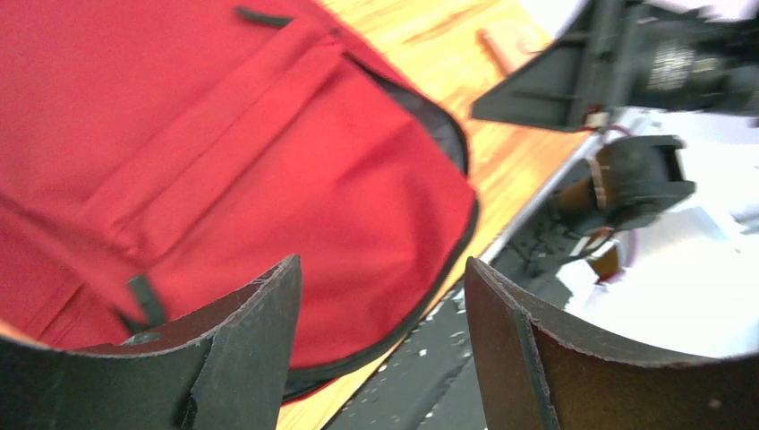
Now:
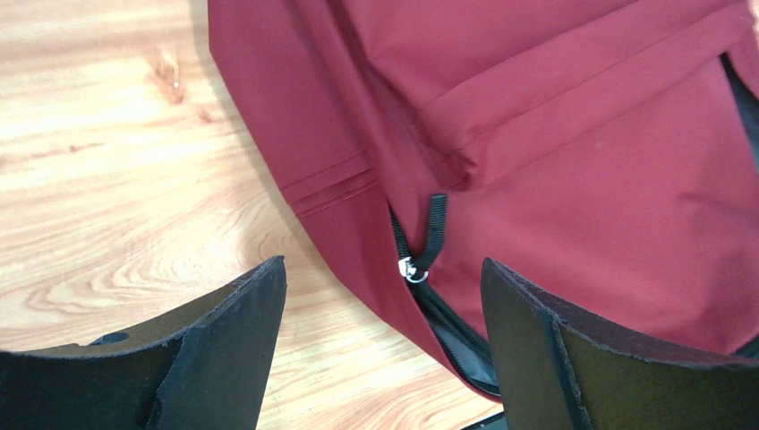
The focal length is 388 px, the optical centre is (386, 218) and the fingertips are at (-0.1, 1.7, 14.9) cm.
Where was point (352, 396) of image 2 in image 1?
out of view
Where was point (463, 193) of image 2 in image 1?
[157, 266]
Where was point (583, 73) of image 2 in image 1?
[205, 140]
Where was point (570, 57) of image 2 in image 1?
[189, 135]
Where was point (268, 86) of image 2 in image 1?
out of view
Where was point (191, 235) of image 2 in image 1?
out of view
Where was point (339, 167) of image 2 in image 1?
[59, 294]
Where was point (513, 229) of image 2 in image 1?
[221, 271]
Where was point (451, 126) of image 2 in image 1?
[97, 228]
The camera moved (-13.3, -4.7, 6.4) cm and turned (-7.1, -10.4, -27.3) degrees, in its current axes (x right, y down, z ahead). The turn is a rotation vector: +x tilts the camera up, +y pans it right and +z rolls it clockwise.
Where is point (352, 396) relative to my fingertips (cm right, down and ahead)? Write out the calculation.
In image 1: out of view, so can't triangulate
Estimated depth: about 26.5 cm
Right of the camera = (x - centre x) * depth / focal length = (352 - 386) * 26.5 / 388 = -2.3 cm
Down from the camera = (y - centre y) * depth / focal length = (396 - 218) * 26.5 / 388 = 12.2 cm
Offset = (right, down, depth) - fingertips = (-2.3, 12.2, 26.5) - (-0.1, 1.7, 14.9) = (-2.2, 10.5, 11.6) cm
Between the fingers? no
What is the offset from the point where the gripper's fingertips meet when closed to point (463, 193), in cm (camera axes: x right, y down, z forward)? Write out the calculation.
In image 1: (157, 266)
Lens distortion: small
With the camera's turn undone = (157, 266) rotated by (7.1, 10.4, 27.3) degrees = (254, 131)
Parallax in x = 254 - 463 = -209 px
Pixels from centre = 254 - 386 = -132 px
Depth = (focal length * move right - pixels from centre * move ahead) / parallax = (388 * (-13.3) - (-132) * 6.4) / (-209) = (-5160.4 - (-844.8)) / (-209) = -4315.6 / (-209) = 20.6 cm
Right of the camera = (x - centre x) * depth / focal length = (463 - 386) * 20.6 / 388 = 4.1 cm
Down from the camera = (y - centre y) * depth / focal length = (193 - 218) * 20.6 / 388 = -1.3 cm
Offset = (right, down, depth) - fingertips = (4.1, -1.3, 20.6) - (-0.1, 1.7, 14.9) = (4.2, -3.0, 5.7) cm
Between the fingers? no
